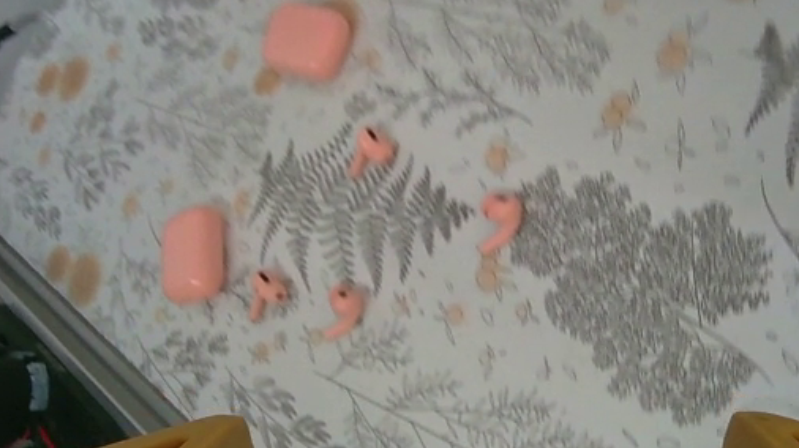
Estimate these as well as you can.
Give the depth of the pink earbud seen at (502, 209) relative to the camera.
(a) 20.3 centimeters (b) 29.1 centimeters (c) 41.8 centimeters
b
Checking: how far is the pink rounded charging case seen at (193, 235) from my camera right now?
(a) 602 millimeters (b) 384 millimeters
b
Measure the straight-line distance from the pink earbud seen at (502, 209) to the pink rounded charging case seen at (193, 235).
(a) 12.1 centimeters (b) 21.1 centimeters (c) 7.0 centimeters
b
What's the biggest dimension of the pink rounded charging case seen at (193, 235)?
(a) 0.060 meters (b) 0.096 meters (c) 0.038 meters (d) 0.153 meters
a
